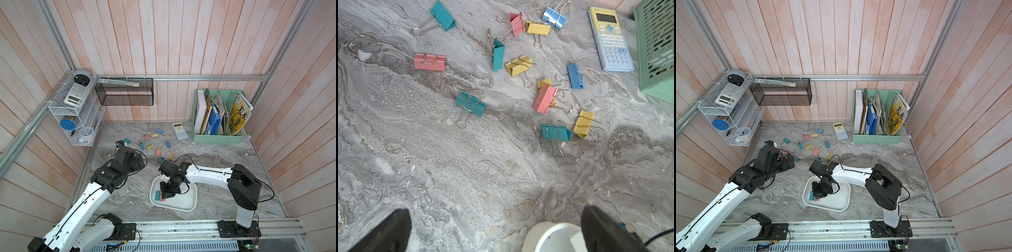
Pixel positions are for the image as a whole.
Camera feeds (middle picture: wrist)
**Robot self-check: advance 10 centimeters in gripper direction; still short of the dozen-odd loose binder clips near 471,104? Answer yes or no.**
Yes.

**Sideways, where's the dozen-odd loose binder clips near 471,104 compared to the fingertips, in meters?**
0.042 meters to the left to line up with the dozen-odd loose binder clips near 471,104.

